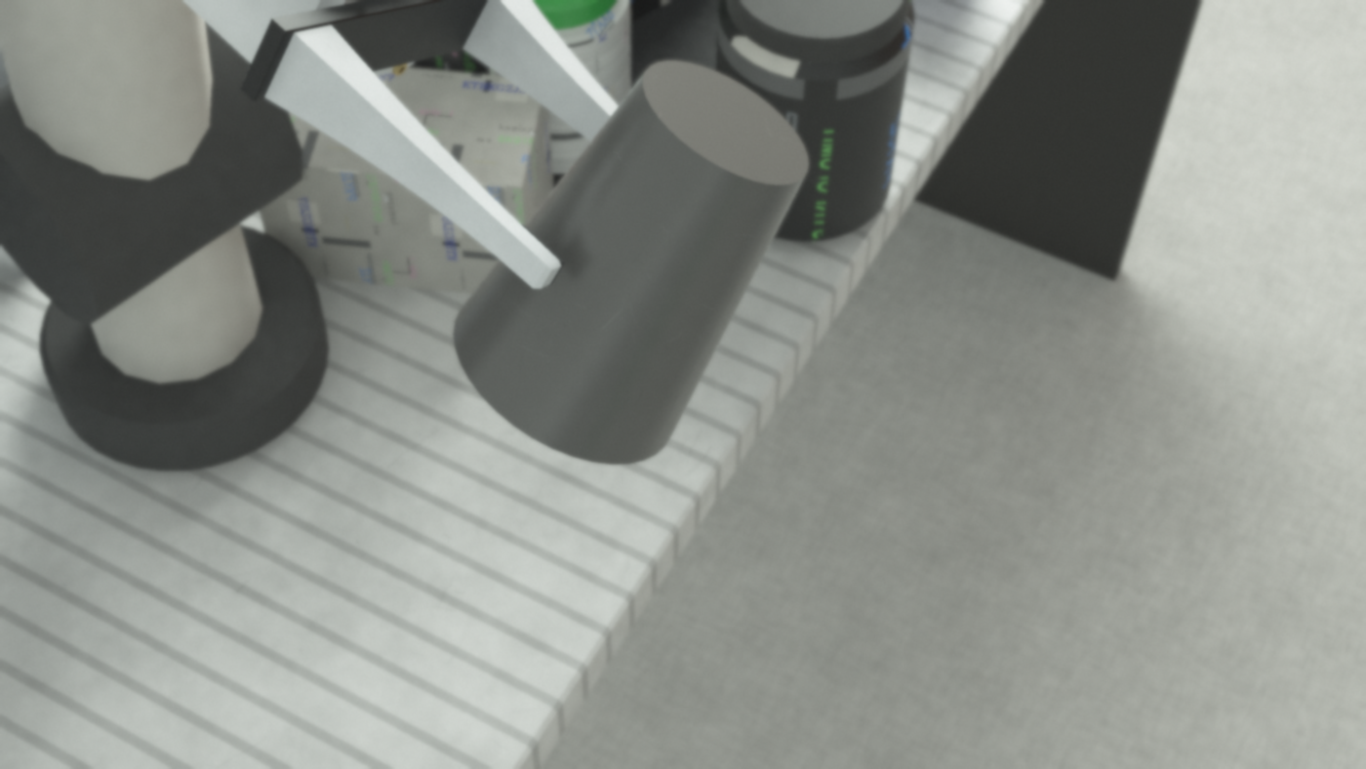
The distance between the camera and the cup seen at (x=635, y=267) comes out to 47.5 cm.
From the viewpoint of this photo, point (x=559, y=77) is 54.5 cm away.
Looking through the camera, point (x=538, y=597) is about 80.2 cm away.
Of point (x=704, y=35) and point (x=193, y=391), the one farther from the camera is point (x=704, y=35).
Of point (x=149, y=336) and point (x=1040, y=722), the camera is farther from point (x=1040, y=722).
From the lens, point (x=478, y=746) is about 76.1 cm away.
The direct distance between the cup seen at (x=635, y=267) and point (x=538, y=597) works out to 35.3 cm.
